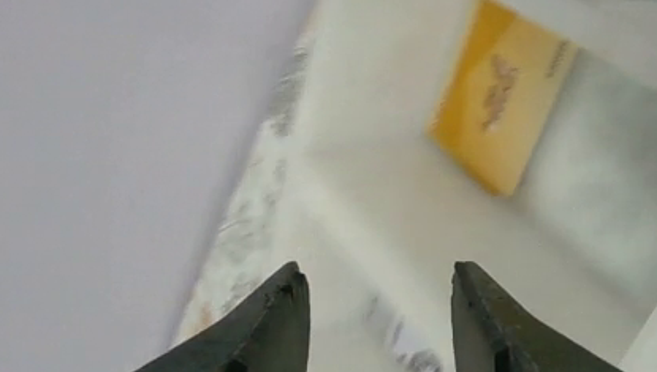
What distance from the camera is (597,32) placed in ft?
0.56

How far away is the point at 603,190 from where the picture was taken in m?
0.26

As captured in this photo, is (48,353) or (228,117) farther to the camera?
(48,353)

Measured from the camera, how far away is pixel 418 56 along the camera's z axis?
12.01 inches

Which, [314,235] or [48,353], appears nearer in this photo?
[314,235]

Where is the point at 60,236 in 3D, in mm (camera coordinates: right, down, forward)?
(-185, 36, 493)

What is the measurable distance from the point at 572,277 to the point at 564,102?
0.07 meters

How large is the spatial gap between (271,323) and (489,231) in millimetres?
183

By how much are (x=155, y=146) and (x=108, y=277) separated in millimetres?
154

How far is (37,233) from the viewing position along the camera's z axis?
0.48 m

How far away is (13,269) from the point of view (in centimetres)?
49.7

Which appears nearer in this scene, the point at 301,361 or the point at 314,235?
the point at 301,361

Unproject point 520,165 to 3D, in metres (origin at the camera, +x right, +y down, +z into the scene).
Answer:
(0.082, -0.009, 0.288)

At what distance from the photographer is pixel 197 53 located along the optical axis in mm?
415

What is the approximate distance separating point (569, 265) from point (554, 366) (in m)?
0.20

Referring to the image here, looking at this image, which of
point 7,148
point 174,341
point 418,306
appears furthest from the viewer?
point 174,341

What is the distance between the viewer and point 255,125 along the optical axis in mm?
495

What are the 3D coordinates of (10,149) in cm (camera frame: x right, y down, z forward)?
(-18.2, -2.1, 40.8)

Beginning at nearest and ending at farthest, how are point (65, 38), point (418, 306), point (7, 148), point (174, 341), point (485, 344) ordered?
point (485, 344) → point (418, 306) → point (65, 38) → point (7, 148) → point (174, 341)

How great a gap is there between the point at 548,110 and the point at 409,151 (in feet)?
0.24

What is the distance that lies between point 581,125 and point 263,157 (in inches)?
10.55

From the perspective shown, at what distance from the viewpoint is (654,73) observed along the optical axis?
0.536ft

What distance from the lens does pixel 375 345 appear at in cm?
37.6
